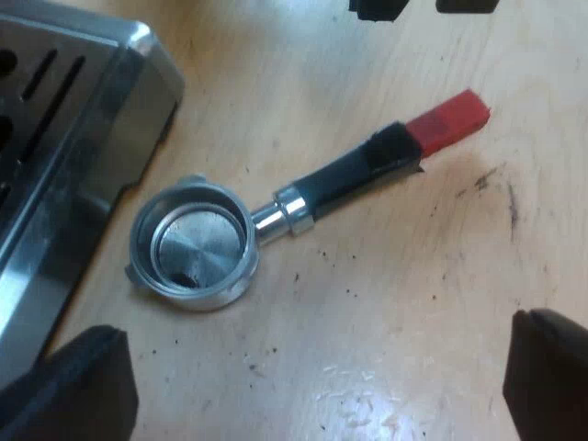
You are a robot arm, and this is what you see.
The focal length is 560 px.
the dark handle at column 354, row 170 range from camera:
29.6 centimetres
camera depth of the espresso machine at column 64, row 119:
26.8 centimetres
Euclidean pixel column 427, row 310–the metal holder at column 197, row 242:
12.4 centimetres
